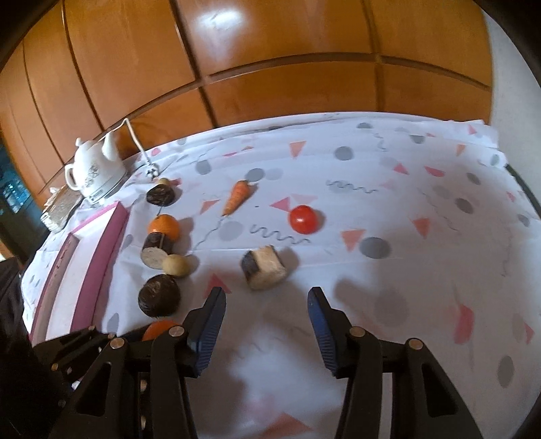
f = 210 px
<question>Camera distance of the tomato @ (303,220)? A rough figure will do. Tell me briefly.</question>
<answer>Estimated at 20 cm.</answer>
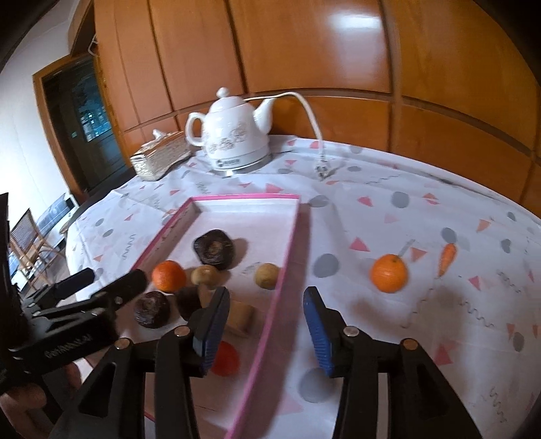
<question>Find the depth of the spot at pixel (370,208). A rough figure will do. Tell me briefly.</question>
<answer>Depth: 29 cm.</answer>
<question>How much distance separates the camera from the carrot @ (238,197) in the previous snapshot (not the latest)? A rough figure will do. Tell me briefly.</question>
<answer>About 26 cm.</answer>
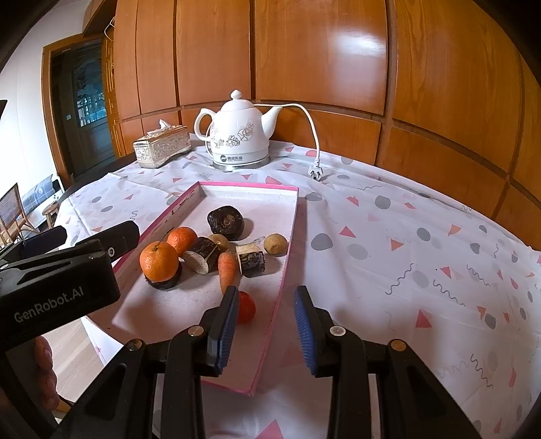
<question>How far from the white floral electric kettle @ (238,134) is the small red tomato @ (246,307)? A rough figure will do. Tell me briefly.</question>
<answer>The distance is about 39 cm.</answer>
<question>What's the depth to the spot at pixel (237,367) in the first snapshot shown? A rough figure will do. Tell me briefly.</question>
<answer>That's 13 cm.</answer>
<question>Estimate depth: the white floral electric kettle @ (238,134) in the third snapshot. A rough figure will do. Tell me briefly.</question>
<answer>Estimated at 43 cm.</answer>
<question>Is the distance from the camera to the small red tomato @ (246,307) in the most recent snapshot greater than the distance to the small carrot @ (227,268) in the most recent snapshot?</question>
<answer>nope</answer>
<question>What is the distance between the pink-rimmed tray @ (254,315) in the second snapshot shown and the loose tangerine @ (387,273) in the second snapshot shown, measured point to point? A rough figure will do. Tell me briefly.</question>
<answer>Estimated: 14 cm.</answer>
